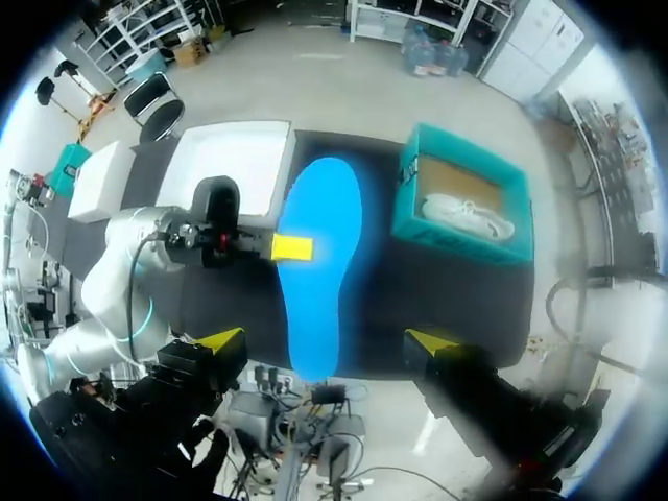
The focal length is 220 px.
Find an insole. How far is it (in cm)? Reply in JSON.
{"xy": [324, 204], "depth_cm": 23.0}
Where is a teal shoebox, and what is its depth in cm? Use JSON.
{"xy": [439, 162], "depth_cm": 59.5}
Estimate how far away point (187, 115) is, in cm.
155.1
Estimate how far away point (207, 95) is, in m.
1.583
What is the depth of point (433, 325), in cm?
54.6
